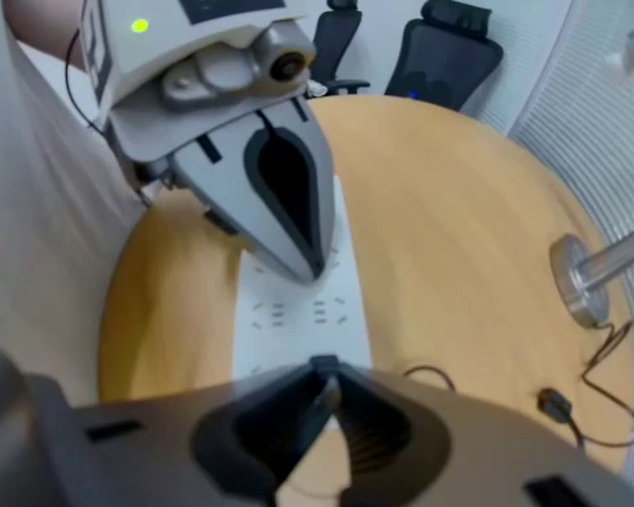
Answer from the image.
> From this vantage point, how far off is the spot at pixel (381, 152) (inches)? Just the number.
11.0
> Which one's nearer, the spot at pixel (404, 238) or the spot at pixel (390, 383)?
spot at pixel (390, 383)
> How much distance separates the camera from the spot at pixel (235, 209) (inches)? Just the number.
3.5
